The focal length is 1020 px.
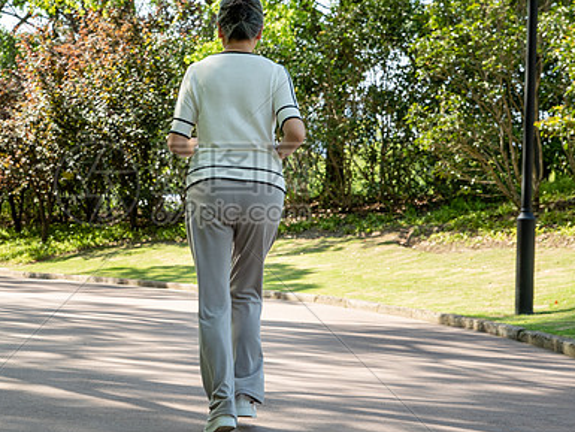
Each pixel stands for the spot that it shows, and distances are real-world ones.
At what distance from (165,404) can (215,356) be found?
1.23 meters

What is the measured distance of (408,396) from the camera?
7.05 m

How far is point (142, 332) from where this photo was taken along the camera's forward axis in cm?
1009

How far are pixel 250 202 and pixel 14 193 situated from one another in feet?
68.9

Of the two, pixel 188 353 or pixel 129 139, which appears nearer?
pixel 188 353

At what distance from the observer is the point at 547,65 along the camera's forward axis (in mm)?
22494

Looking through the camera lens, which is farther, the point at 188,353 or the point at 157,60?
the point at 157,60

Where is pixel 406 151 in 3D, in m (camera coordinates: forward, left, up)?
(24.90, -2.83, 1.54)

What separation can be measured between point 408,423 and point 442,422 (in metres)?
0.24

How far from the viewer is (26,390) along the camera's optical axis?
6556mm

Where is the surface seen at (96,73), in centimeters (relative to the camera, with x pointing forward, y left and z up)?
(2453, 465, 345)

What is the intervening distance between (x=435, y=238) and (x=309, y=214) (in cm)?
528

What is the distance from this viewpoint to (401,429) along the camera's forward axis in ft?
19.5

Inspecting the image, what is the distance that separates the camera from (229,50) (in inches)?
225

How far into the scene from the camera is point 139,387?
6.91 metres

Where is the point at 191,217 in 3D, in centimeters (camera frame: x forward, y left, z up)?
(535, 50, -1)

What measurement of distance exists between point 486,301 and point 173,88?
43.6ft

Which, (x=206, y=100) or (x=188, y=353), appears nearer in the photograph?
(x=206, y=100)

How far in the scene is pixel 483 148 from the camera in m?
22.0

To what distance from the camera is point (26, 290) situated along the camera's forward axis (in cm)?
1609

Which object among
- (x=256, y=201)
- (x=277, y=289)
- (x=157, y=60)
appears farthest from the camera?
(x=157, y=60)

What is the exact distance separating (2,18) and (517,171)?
27737 millimetres

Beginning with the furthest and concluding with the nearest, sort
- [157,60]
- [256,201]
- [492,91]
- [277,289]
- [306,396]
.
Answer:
[157,60], [492,91], [277,289], [306,396], [256,201]
